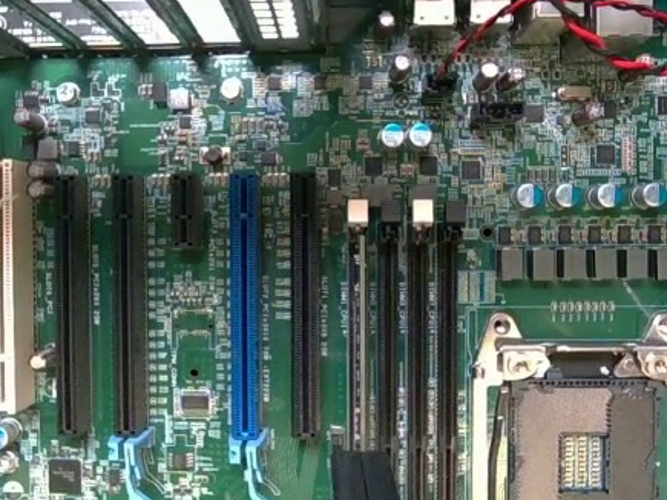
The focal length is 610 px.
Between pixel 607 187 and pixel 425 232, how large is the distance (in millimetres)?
63

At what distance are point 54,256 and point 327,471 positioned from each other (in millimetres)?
122

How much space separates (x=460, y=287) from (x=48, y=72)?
16.4cm

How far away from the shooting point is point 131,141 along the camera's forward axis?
0.21 metres

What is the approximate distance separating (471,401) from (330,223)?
3.10 inches

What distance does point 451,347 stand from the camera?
0.21 m

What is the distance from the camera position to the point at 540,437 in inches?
8.28

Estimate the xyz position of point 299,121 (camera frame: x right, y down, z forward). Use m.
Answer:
(-0.012, -0.045, 0.211)

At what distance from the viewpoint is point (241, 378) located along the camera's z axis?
0.20 meters

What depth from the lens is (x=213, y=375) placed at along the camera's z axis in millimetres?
212

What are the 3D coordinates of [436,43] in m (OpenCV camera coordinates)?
(0.035, -0.071, 0.208)

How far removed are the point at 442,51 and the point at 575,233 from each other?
3.06 inches

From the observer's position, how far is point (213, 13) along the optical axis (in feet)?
0.58

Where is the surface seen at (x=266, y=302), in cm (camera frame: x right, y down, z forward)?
(-2.4, 1.9, 21.2)

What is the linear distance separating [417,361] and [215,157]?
100 mm

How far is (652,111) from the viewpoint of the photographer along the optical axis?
8.23 inches

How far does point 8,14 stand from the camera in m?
0.18

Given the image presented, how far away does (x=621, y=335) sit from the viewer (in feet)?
0.69
